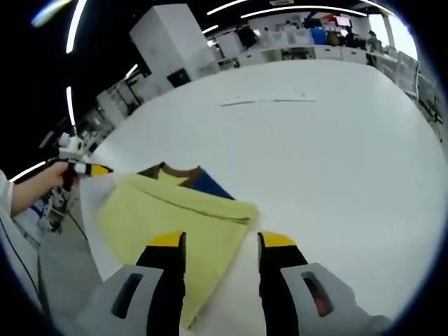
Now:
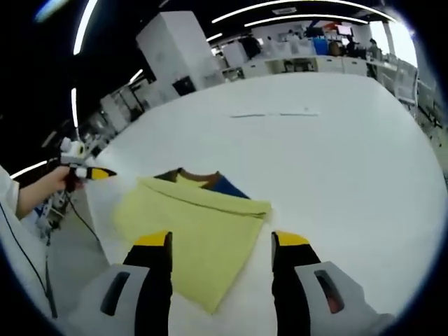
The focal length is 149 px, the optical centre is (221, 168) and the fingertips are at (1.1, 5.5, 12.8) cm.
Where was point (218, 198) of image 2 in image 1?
[197, 198]
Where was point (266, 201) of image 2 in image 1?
[251, 204]
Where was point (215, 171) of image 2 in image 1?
[197, 165]
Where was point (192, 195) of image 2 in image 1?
[172, 194]
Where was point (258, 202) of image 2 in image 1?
[242, 204]
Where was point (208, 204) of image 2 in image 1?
[188, 205]
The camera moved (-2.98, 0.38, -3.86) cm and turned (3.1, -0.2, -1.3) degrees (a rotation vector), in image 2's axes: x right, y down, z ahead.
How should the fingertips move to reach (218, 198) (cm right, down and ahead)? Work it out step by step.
Match in image 1: (197, 198)
Lens distortion: small
With the camera's turn undone = (197, 198) rotated by (-3.1, 0.2, 1.3) degrees = (196, 206)
Disparity in x = 196 - 218 = -22 px
Pixels from centre = 196 - 221 = -25 px
Depth = (focal length * move right - pixels from centre * move ahead) / disparity = (149 * (-2.98) - (-25) * (-3.86)) / (-22) = (-444.02 - 96.5) / (-22) = -540.52 / (-22) = 24.6 cm
Right of the camera = (x - centre x) * depth / focal length = (218 - 221) * 24.6 / 149 = -0.5 cm
Down from the camera = (y - centre y) * depth / focal length = (198 - 168) * 24.6 / 149 = 5.0 cm
From the fingertips = (right, down, depth) - fingertips = (-0.5, 5.0, 24.6) - (1.1, 5.5, 12.8) = (-1.6, -0.5, 11.8) cm
Would the fingertips close on that exact spot? no
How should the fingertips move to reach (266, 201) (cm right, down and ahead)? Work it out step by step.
Match in image 1: (251, 204)
Lens distortion: too large to triangulate
Estimated depth ≈ 20.9 cm
Right of the camera ≈ 6.6 cm
Down from the camera ≈ 4.9 cm
From the fingertips = (right, down, depth) - fingertips = (6.6, 4.9, 20.9) - (1.1, 5.5, 12.8) = (5.5, -0.6, 8.1) cm
Would the fingertips close on that exact spot? no
